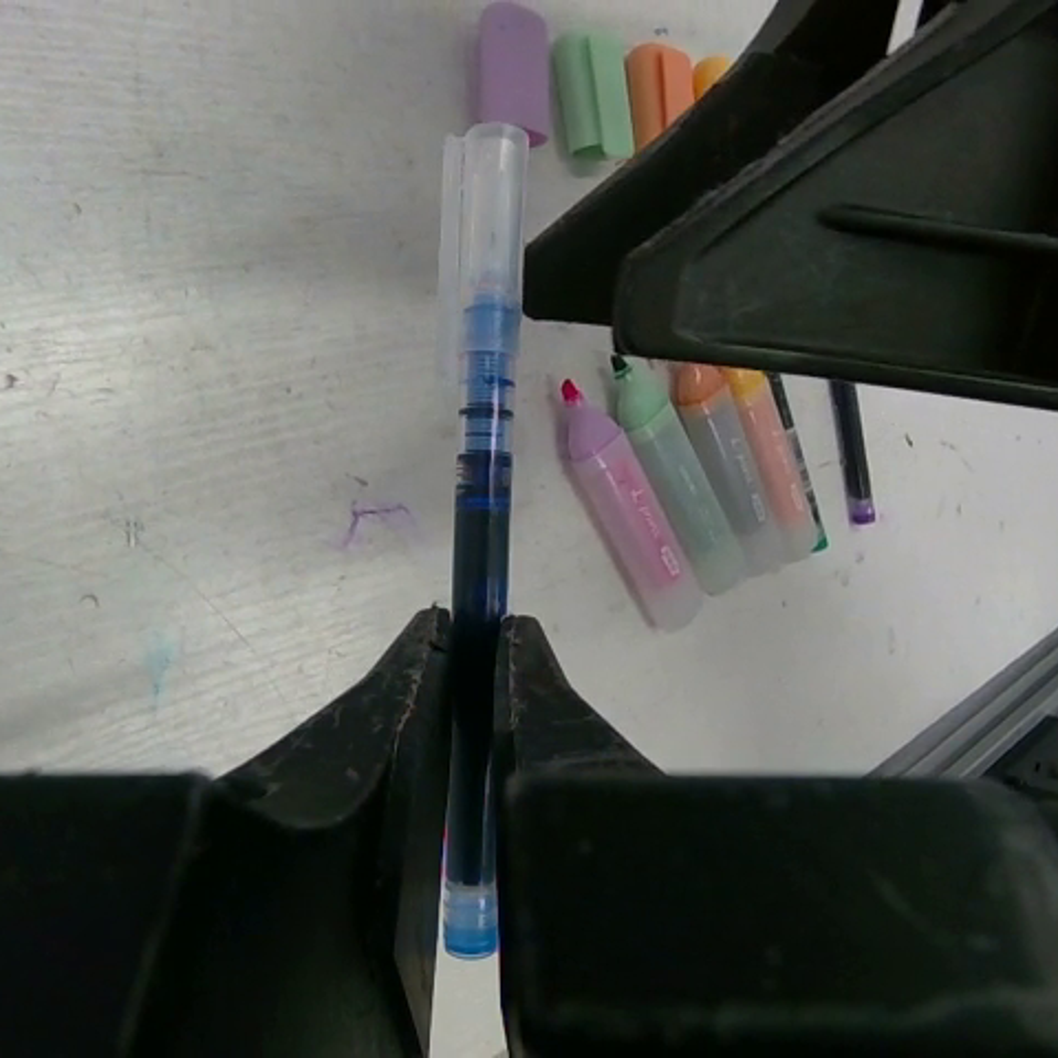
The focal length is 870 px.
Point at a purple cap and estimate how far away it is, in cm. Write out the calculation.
Position in the image: (514, 49)
Edge pixels: (479, 71), (547, 75)
Apparent size = √((547 − 479)² + (75 − 71)²) = 68 px
Physical size ≈ 2.2 cm
Depth = focal length × physical size / apparent size = 870 × 2.2 / 68 = 28.1 cm
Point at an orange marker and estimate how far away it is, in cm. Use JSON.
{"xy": [655, 67], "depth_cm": 31.0}
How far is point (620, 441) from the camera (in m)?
0.303
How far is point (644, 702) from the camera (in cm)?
33.2
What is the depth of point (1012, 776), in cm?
50.6
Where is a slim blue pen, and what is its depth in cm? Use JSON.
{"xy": [486, 164], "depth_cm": 14.5}
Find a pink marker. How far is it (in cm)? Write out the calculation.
Position in the image: (607, 472)
Edge pixels: (563, 384), (683, 625)
Apparent size = √((683 − 563)² + (625 − 384)²) = 269 px
Physical size ≈ 10.1 cm
Depth = focal length × physical size / apparent size = 870 × 10.1 / 269 = 32.7 cm
